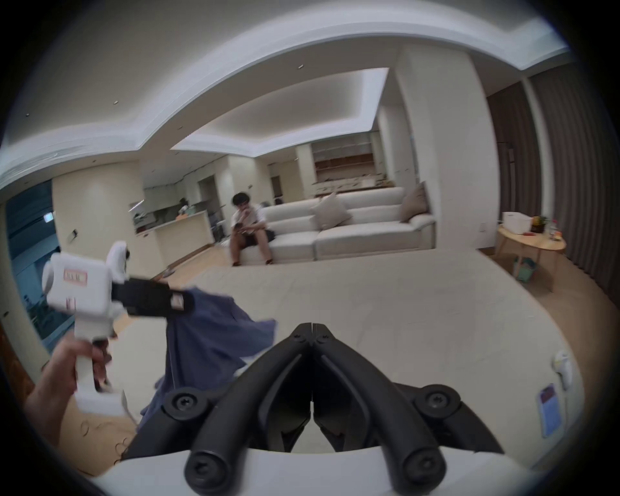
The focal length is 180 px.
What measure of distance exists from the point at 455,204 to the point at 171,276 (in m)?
4.52

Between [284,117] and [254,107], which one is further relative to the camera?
[284,117]

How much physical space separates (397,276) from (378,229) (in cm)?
122.8

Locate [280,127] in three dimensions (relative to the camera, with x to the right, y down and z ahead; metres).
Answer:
(-0.741, -3.065, 4.002)

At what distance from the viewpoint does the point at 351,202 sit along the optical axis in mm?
2384

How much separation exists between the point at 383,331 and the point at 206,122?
328.8 cm

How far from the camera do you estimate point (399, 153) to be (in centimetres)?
305.7

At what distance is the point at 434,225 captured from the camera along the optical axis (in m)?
1.59

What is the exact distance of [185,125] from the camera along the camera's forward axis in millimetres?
1909

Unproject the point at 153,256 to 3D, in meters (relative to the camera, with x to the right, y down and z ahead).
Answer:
(-3.237, 0.172, 2.930)

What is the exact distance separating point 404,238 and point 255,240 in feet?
5.65

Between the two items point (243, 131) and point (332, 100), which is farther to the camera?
point (243, 131)

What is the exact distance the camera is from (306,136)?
466.6cm

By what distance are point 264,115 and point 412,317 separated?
13.416 ft

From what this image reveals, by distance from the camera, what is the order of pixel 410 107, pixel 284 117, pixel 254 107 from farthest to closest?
pixel 284 117, pixel 254 107, pixel 410 107

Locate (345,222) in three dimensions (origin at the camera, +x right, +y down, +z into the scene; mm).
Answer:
(465, -332, 2370)

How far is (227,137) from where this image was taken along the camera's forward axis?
368.8 cm

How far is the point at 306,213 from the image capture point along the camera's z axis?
8.179 feet

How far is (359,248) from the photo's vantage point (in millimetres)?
1924

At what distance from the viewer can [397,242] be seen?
1805mm

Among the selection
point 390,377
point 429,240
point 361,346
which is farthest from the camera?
point 429,240

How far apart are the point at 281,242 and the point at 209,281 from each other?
1128mm

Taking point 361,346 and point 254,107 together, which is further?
point 254,107
